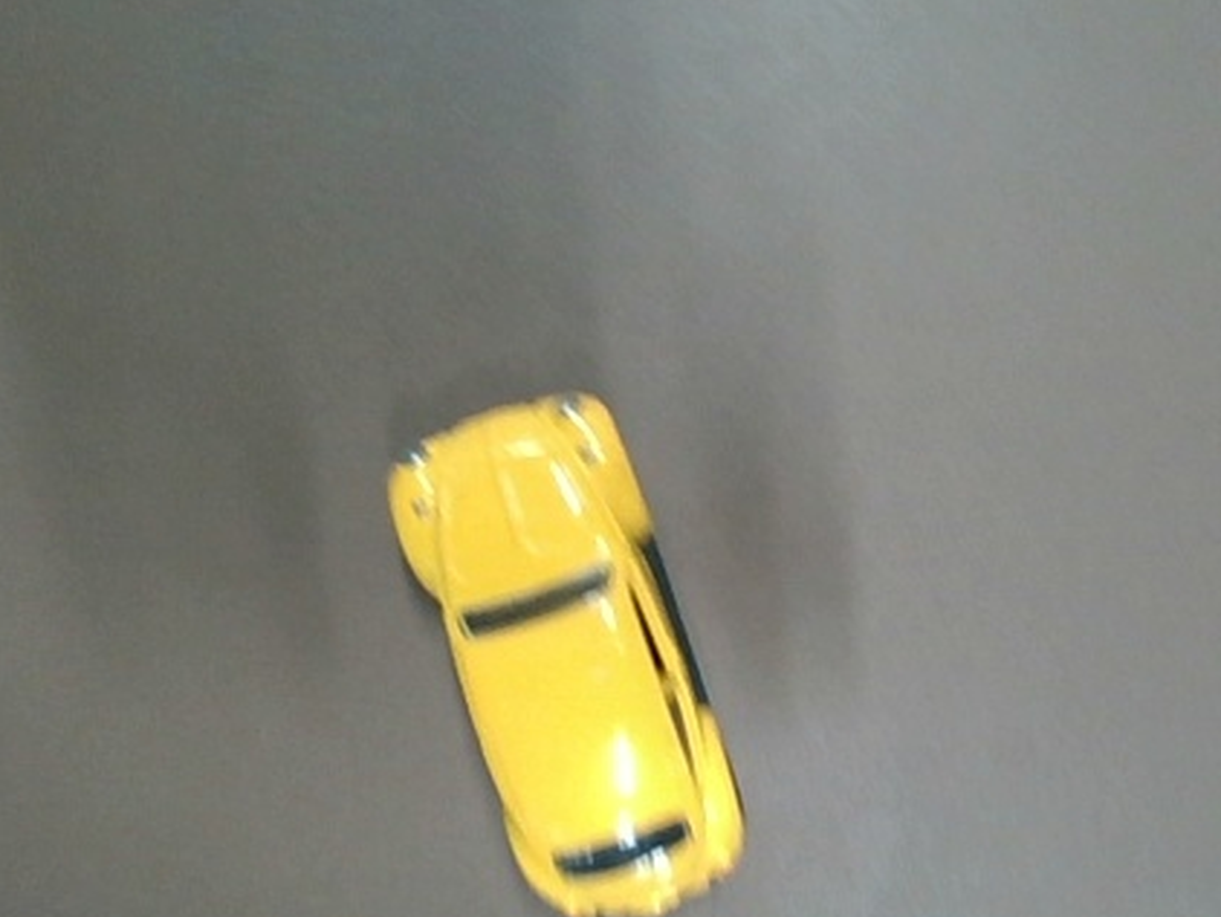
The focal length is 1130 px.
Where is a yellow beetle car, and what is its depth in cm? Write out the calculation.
Position in the image: (522, 519)
Edge pixels: (482, 413), (664, 911)
Apparent size = √((664 − 482)² + (911 − 413)²) = 530 px
Physical size ≈ 10.3 cm
Depth = focal length × physical size / apparent size = 1130 × 10.3 / 530 = 22.0 cm
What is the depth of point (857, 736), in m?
0.240
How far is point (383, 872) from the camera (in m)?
0.239
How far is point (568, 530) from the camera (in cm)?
20.7
